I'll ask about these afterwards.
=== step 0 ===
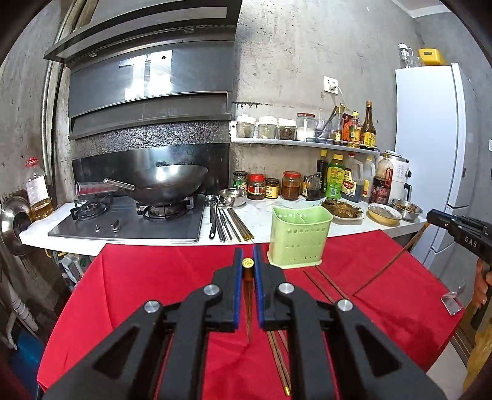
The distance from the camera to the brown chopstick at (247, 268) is 106 millimetres.
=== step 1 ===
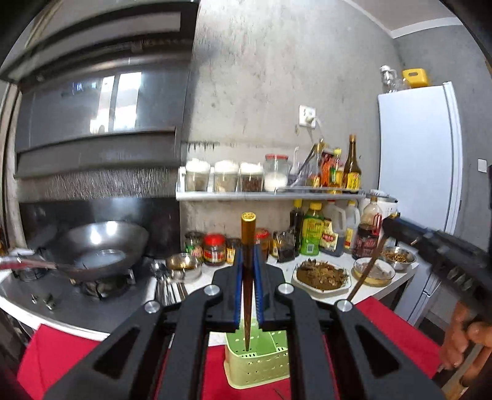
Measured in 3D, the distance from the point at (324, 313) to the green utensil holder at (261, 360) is 227 millimetres.
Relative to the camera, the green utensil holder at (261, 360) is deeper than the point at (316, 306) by 143 millimetres.
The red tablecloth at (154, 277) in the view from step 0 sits 391 millimetres from the camera.
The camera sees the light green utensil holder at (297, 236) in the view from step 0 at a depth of 415 millimetres.
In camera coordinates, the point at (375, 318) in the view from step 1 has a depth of 374 millimetres.
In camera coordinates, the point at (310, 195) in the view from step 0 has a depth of 915 millimetres.
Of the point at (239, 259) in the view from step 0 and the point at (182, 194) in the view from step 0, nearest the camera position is the point at (239, 259) in the view from step 0.
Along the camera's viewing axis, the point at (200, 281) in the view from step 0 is 398 millimetres out.
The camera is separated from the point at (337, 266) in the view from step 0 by 445 millimetres.
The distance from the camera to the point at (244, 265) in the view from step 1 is 107 millimetres.
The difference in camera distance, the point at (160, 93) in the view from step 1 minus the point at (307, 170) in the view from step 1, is -184 millimetres.
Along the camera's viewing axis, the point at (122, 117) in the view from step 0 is 689 millimetres out.
